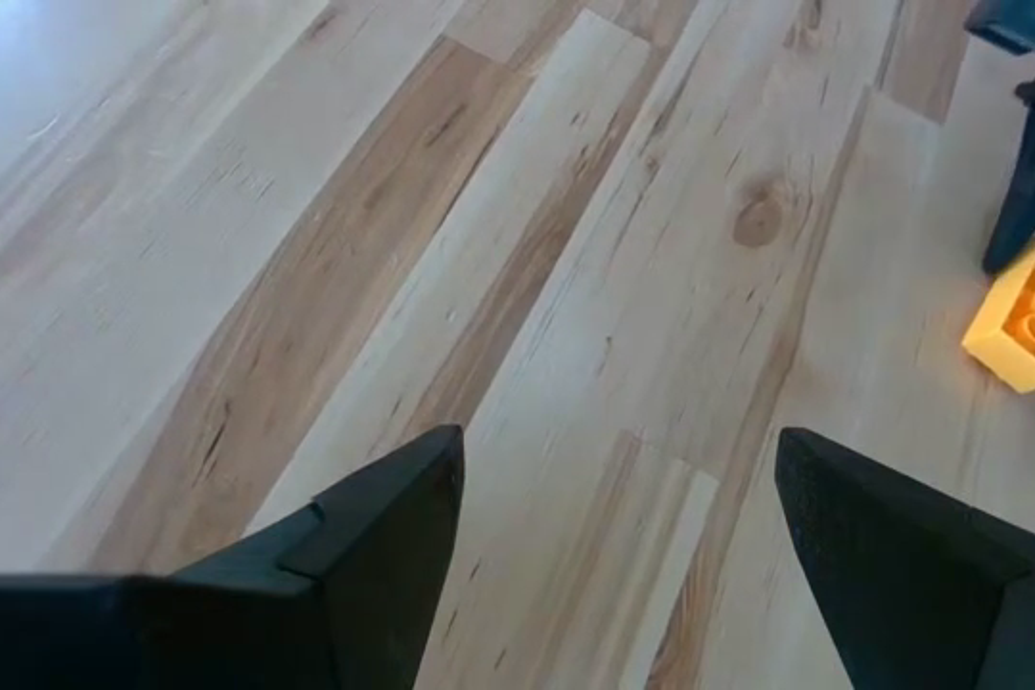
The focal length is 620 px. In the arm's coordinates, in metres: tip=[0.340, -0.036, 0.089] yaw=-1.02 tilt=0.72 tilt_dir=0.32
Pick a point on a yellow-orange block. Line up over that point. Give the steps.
Yellow-orange block: pixel (1028, 328)
Going straight down, the gripper lands at: (545, 516)
Error right in the image ≈ 0.195 m
Error up in the image ≈ 0.074 m
Image right, in the arm's axes = (cos(yaw), sin(yaw)) = (cos(-1.02), sin(-1.02)) = (0.523, -0.852)
Image up, in the arm's axes = (-sin(yaw), cos(yaw)) = (0.852, 0.523)
Move = error right × image right + error up × image up = 0.195 × (0.523, -0.852) + 0.074 × (0.852, 0.523) = (0.165, -0.127) m
Goal = tip + move = (0.340, -0.036) + (0.165, -0.127) = (0.505, -0.163) m
Distance to move = √(0.165² + (-0.127)²) = 0.208 m
Lined up already (within 0.02 m)? 0.208 ≥ 0.02, so no
